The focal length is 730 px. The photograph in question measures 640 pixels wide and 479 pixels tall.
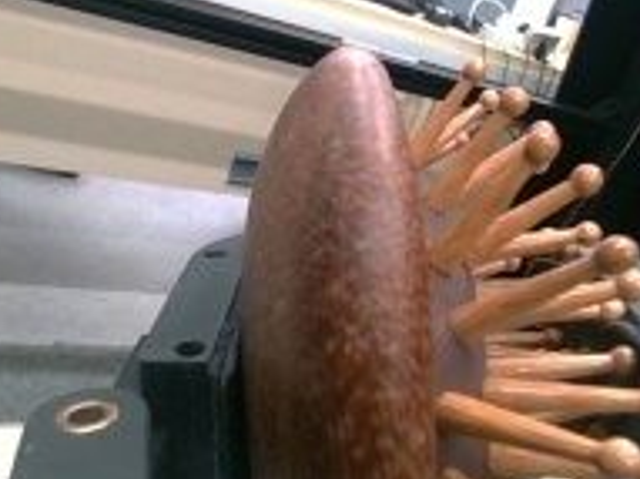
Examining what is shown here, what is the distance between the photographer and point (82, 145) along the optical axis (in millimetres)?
1283

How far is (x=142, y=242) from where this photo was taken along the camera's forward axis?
5.908ft

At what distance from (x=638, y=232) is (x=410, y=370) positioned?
1.382 m

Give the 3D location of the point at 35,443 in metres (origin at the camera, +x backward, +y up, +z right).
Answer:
(-0.068, -0.019, -0.027)

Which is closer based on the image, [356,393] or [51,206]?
[356,393]

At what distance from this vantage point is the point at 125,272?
65.21 inches

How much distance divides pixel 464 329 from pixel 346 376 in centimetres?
2.8

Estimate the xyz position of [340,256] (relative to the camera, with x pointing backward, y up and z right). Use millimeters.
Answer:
(-70, -2, 2)

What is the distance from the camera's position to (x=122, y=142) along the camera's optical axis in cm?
130.5

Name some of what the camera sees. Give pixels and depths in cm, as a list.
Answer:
- brush (343, 353): 6.7 cm

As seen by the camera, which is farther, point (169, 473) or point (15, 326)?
point (15, 326)

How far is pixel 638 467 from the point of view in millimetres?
76

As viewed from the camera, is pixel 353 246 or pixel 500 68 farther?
pixel 500 68

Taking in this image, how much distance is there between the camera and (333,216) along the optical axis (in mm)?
72

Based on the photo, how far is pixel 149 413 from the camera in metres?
0.074

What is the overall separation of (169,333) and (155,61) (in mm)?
1222

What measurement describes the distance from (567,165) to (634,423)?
4.241 ft

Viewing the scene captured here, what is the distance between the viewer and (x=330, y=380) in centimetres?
6.6
